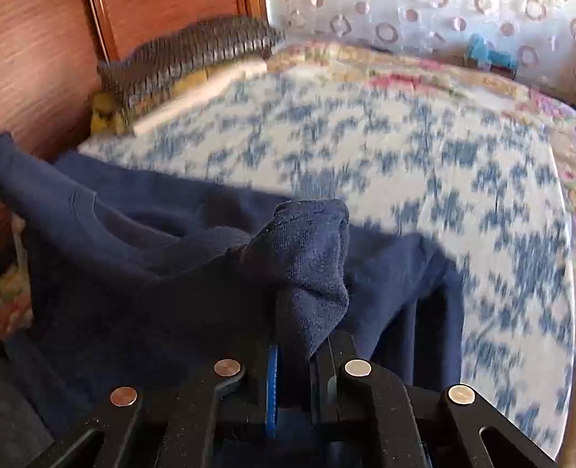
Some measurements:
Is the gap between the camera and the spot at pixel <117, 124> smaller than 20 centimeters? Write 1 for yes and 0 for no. 0
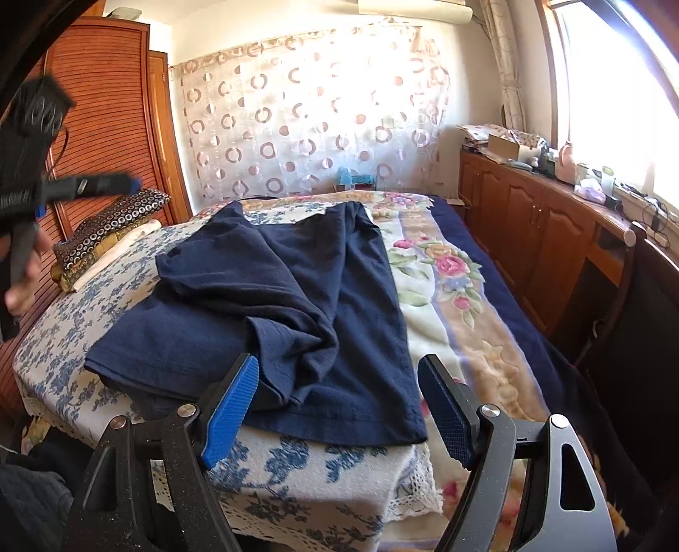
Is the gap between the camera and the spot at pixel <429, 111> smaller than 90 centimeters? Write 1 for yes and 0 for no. 0
